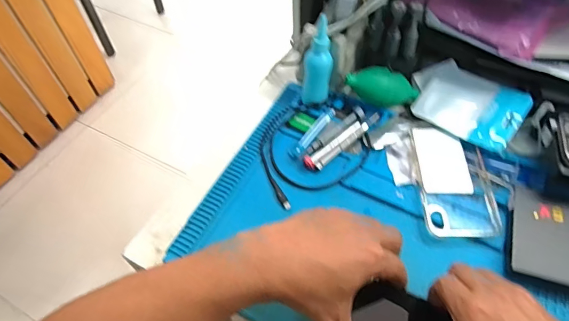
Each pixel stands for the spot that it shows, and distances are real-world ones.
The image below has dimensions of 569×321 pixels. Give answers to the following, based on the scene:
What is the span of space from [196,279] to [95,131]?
144.7 centimetres

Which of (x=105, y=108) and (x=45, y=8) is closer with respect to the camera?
(x=45, y=8)

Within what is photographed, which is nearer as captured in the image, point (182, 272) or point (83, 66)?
point (182, 272)

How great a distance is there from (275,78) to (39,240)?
1340 mm

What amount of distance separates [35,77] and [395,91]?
1.30 m

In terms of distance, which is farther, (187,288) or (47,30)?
(47,30)

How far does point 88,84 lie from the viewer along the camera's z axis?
4.963 feet

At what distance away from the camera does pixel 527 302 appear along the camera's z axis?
306mm

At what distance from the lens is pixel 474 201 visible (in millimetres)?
453

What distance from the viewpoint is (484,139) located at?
18.86 inches

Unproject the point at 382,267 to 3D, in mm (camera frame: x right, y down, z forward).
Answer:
(82, 90, 330)

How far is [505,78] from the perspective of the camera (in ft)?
1.75

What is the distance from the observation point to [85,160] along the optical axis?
155.8cm

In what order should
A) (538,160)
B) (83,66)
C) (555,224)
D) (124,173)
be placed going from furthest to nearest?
(124,173)
(83,66)
(538,160)
(555,224)

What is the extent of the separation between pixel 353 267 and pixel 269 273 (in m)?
0.07

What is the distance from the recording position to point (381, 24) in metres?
0.51

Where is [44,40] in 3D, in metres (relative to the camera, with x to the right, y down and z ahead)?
(-0.796, -0.395, 1.304)

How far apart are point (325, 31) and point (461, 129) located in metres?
0.21

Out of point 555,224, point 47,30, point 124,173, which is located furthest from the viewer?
point 124,173

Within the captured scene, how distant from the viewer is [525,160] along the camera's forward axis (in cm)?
48.4

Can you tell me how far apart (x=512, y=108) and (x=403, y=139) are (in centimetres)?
13.7

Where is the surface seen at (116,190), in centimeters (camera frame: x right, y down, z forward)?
(-70.0, 12.5, 163.7)

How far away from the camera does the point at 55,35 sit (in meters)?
1.33
